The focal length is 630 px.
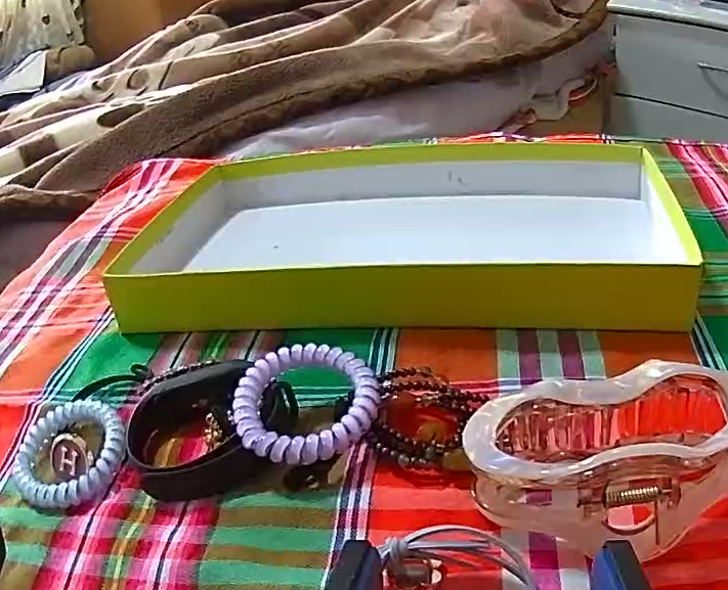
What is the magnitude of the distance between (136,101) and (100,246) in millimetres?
633

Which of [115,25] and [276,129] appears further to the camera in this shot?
[115,25]

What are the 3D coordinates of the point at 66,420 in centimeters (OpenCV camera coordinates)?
(-12.9, 4.7, 24.4)

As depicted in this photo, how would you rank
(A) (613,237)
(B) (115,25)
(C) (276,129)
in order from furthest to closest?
1. (B) (115,25)
2. (C) (276,129)
3. (A) (613,237)

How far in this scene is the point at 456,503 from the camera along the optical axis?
0.616 feet

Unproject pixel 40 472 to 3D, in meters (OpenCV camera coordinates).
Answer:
(-0.136, 0.066, 0.229)

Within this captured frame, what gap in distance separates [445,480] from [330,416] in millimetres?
54

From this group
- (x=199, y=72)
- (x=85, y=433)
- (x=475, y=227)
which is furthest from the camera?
(x=199, y=72)

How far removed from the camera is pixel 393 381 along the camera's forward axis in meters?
0.24

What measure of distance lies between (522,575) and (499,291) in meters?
0.12

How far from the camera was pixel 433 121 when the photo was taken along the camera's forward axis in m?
0.75

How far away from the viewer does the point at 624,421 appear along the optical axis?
0.18 meters

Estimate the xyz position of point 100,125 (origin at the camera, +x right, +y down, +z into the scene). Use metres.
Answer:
(-0.407, -0.269, 0.887)

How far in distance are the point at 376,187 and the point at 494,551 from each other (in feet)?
0.88

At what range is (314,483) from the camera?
204mm

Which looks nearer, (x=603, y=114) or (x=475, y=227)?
(x=475, y=227)

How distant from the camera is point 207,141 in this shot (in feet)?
2.13

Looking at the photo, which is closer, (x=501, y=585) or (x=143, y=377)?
(x=501, y=585)

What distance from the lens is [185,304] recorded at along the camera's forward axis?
0.29 meters

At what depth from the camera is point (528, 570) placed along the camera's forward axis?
0.16 metres

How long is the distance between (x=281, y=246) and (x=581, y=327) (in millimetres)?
177

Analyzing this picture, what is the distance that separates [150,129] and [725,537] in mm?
650

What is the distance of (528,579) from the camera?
0.16 meters
